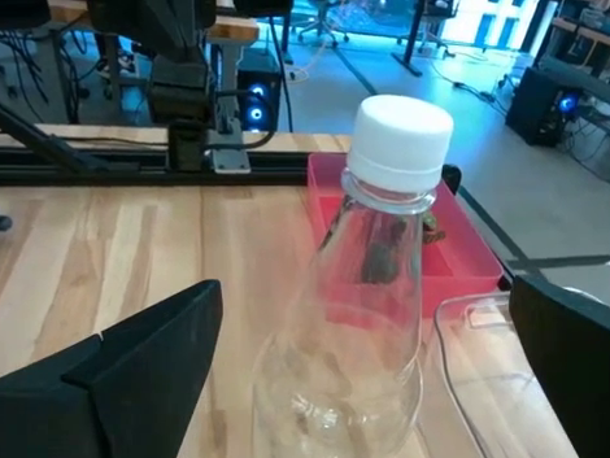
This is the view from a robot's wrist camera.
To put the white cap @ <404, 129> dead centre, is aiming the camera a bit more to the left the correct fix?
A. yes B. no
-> B
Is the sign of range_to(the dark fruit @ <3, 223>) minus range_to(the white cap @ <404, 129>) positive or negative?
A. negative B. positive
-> B
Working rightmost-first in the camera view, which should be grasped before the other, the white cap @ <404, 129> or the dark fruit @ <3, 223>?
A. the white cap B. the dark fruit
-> A
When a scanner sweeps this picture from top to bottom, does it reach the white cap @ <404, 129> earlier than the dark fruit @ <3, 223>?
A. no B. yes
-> B
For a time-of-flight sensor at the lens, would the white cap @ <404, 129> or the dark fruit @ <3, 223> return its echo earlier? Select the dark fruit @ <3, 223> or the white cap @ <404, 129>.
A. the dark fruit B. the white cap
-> B
